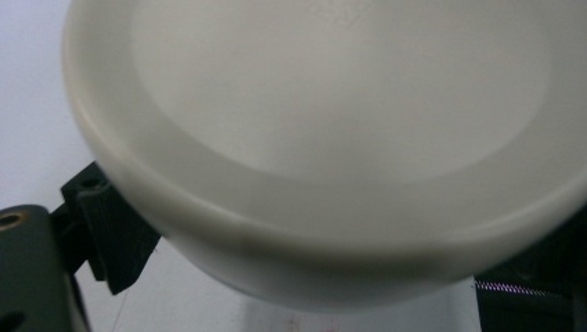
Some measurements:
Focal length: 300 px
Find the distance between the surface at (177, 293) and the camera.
The surface at (177, 293) sits about 0.168 m away.
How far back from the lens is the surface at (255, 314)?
0.166 m from the camera.
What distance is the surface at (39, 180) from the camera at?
It's 0.194 m away.
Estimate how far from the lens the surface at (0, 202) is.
I'd say 0.186 m.
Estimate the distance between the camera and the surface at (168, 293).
The camera is 0.168 m from the surface at (168, 293).
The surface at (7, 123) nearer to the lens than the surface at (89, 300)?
nope
